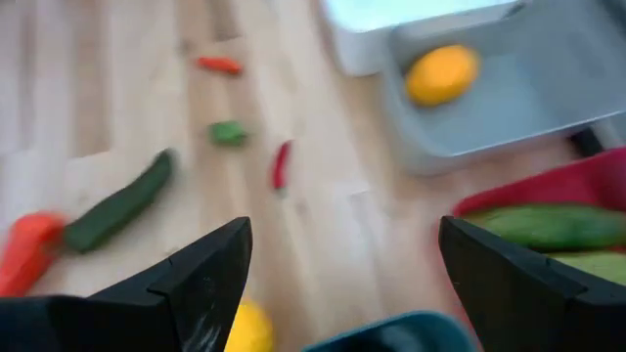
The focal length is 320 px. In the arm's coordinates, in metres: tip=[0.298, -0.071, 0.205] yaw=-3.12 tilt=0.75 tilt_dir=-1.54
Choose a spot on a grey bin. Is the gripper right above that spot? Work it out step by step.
Grey bin: pixel (549, 87)
Going straight down, the gripper lands at: (331, 281)
Offset right in the image ≈ 0.241 m
Offset up in the image ≈ 0.199 m
Image right, in the arm's axes = (cos(yaw), sin(yaw)) = (cos(-3.12), sin(-3.12)) = (-1.000, -0.022)
Image up, in the arm's axes = (-sin(yaw), cos(yaw)) = (0.022, -1.000)
Move = offset right × image right + offset up × image up = 0.241 × (-1.000, -0.022) + 0.199 × (0.022, -1.000) = (-0.237, -0.204) m
Target = tip + move = (0.298, -0.071) + (-0.237, -0.204) = (0.061, -0.275) m
Length of the move = √((-0.237)² + (-0.204)²) = 0.313 m
Lined up (within 0.02 m)? 0.313 ≥ 0.02, so no
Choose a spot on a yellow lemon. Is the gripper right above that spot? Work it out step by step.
Yellow lemon: pixel (442, 74)
Going straight down, the gripper lands at: (331, 281)
Offset right in the image ≈ 0.113 m
Offset up in the image ≈ 0.193 m
Image right, in the arm's axes = (cos(yaw), sin(yaw)) = (cos(-3.12), sin(-3.12)) = (-1.000, -0.022)
Image up, in the arm's axes = (-sin(yaw), cos(yaw)) = (0.022, -1.000)
Move = offset right × image right + offset up × image up = 0.113 × (-1.000, -0.022) + 0.193 × (0.022, -1.000) = (-0.109, -0.195) m
Target = tip + move = (0.298, -0.071) + (-0.109, -0.195) = (0.189, -0.266) m
Length of the move = √((-0.109)² + (-0.195)²) = 0.223 m
Lined up (within 0.02 m)? 0.223 ≥ 0.02, so no
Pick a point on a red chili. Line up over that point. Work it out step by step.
Red chili: pixel (216, 64)
Going straight down, the gripper lands at: (331, 281)
Offset right in the image ≈ -0.131 m
Offset up in the image ≈ 0.243 m
Image right, in the arm's axes = (cos(yaw), sin(yaw)) = (cos(-3.12), sin(-3.12)) = (-1.000, -0.022)
Image up, in the arm's axes = (-sin(yaw), cos(yaw)) = (0.022, -1.000)
Move = offset right × image right + offset up × image up = -0.131 × (-1.000, -0.022) + 0.243 × (0.022, -1.000) = (0.136, -0.240) m
Target = tip + move = (0.298, -0.071) + (0.136, -0.240) = (0.434, -0.311) m
Length of the move = √(0.136² + (-0.240)²) = 0.276 m
Already lined up (within 0.02 m)? 0.276 ≥ 0.02, so no
